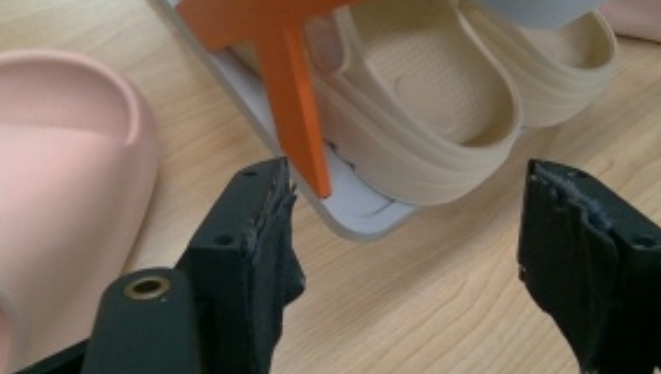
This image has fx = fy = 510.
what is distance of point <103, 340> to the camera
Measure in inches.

about 2.5 inches

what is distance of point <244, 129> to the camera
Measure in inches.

about 11.3 inches

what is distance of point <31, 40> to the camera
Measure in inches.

about 11.1 inches

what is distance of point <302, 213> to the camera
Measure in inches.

about 10.6 inches

